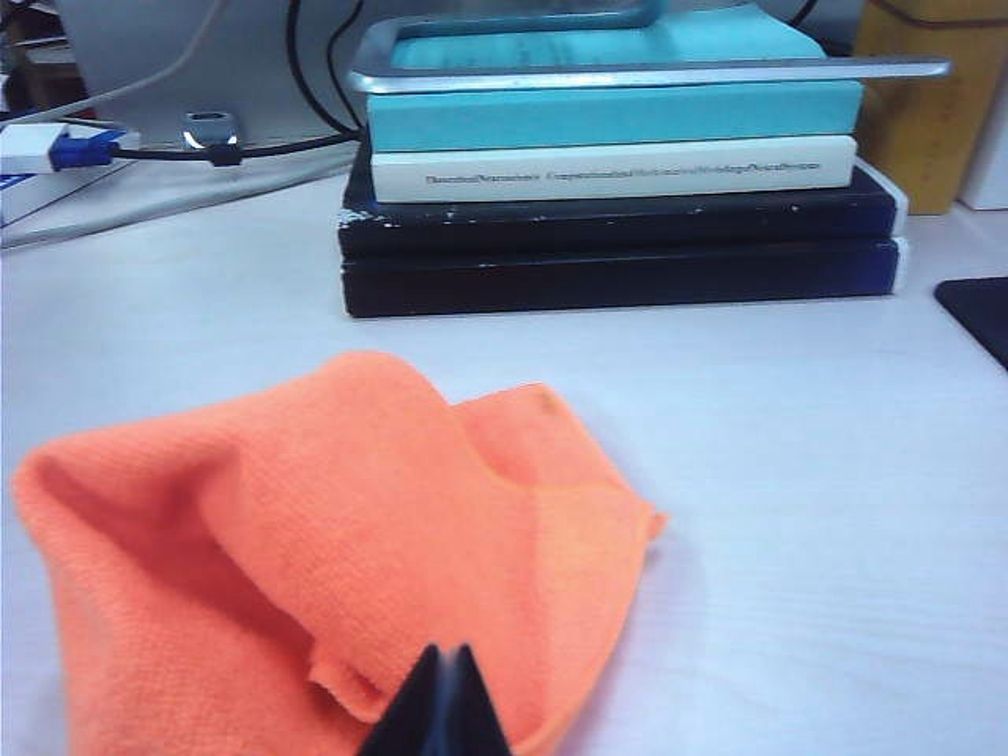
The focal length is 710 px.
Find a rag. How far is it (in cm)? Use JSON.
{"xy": [331, 552], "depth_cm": 18.3}
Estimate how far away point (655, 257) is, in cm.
37.2
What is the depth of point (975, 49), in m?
0.40
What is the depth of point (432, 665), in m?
0.09
